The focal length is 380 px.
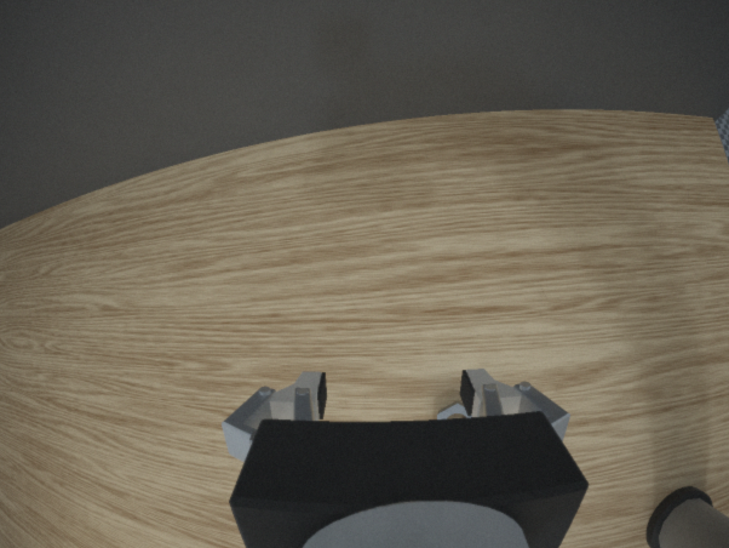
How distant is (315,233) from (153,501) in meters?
0.45

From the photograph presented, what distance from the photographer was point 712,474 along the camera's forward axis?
0.882 ft

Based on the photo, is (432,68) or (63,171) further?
(63,171)

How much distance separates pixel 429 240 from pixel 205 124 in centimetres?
30.0

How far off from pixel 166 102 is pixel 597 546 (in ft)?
2.27

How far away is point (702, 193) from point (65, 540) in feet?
3.92

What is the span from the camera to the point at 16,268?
599mm

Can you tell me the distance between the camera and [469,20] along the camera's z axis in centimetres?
26.7

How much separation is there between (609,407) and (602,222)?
0.650ft

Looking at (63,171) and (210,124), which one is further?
(63,171)

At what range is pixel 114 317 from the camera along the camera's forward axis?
19.26 inches

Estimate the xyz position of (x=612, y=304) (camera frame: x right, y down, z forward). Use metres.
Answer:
(0.259, 0.032, 0.341)

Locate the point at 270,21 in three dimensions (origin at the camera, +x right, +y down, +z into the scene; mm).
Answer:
(-79, -211, 265)

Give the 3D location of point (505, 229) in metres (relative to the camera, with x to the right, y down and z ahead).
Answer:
(0.148, -0.047, 0.381)

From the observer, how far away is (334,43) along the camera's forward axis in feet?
0.98

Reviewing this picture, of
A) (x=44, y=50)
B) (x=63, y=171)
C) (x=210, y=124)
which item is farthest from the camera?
(x=63, y=171)

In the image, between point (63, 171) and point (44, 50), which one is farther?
point (63, 171)

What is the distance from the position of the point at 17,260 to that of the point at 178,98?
63.9 centimetres

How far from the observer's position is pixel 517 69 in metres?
0.33

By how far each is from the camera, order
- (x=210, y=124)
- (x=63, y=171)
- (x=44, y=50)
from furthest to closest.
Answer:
(x=63, y=171) → (x=210, y=124) → (x=44, y=50)

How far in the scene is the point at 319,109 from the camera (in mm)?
406

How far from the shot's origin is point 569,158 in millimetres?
376

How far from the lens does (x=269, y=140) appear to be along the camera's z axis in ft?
1.53
